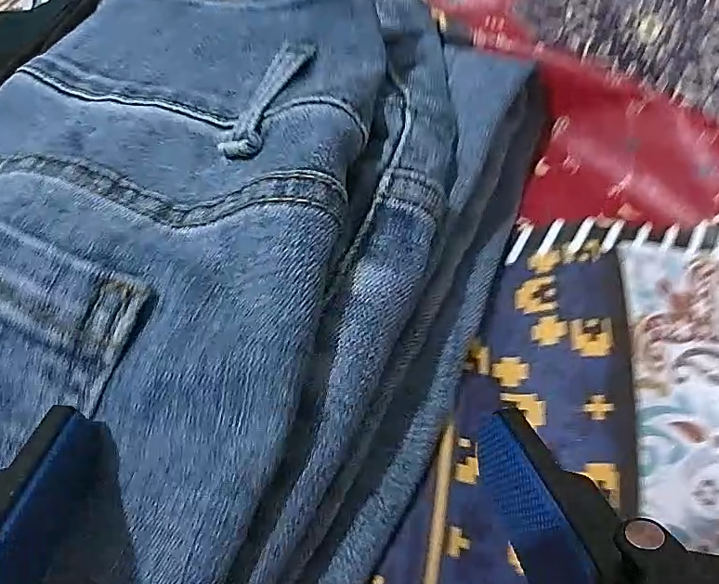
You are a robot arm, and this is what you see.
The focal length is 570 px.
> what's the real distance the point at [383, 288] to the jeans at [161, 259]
5.3 cm.
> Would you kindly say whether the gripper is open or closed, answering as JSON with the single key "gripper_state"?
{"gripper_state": "open"}
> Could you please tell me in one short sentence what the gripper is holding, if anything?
The gripper is not holding anything.
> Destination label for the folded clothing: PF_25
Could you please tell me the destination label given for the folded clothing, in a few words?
PF_25
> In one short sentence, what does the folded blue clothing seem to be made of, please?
It seems to be made of denim.
